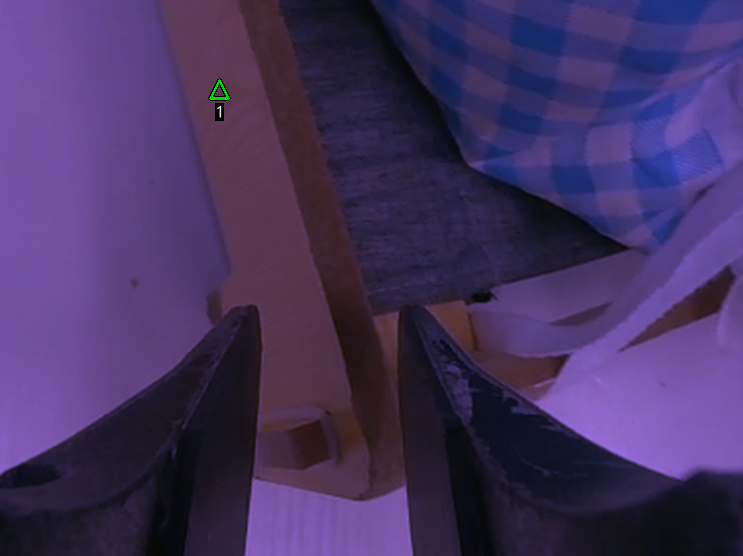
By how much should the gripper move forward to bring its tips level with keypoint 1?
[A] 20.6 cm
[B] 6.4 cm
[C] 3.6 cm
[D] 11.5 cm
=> [B] 6.4 cm
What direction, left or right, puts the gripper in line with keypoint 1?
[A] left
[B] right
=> [A] left
